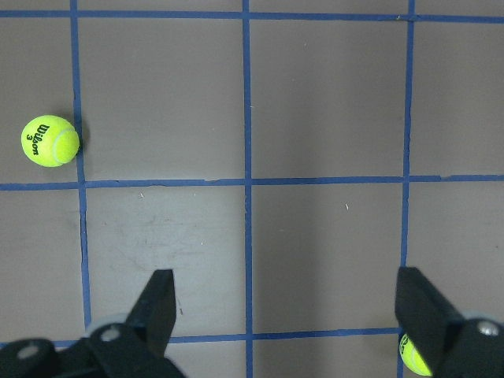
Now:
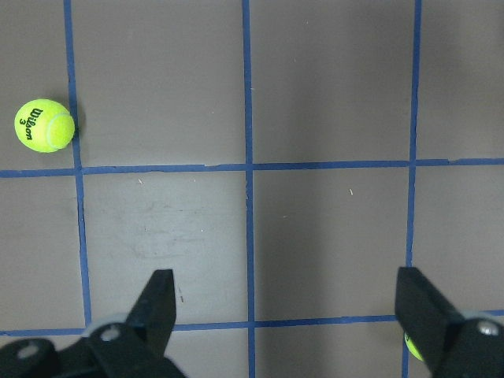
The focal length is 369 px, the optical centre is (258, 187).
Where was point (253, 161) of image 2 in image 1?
[252, 176]
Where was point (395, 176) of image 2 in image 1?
[389, 191]
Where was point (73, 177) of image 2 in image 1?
[76, 191]
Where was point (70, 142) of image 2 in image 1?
[74, 157]
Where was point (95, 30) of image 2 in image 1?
[101, 49]
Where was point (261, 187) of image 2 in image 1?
[259, 202]
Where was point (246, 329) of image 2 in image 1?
[243, 341]
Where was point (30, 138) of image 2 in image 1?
[36, 153]
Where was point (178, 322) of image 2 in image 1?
[177, 334]
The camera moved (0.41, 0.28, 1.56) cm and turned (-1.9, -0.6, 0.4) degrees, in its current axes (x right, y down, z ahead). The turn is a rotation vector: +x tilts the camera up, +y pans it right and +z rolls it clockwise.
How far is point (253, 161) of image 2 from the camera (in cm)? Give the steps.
Match in image 1: (252, 176)
Lens distortion: small
Corrected for the turn = (252, 176) rotated by (1.9, 0.6, -0.4) degrees = (256, 164)
Disparity in x = 256 − 253 = 3 px, too small to triangulate
Estimated depth ≈ 52.3 cm
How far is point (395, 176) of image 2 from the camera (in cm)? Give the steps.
Match in image 1: (389, 191)
Lens distortion: small
Corrected for the turn = (389, 191) rotated by (1.9, 0.6, -0.4) degrees = (393, 178)
Disparity in x = 393 − 395 = -2 px, too small to triangulate
Estimated depth ≈ 53.7 cm
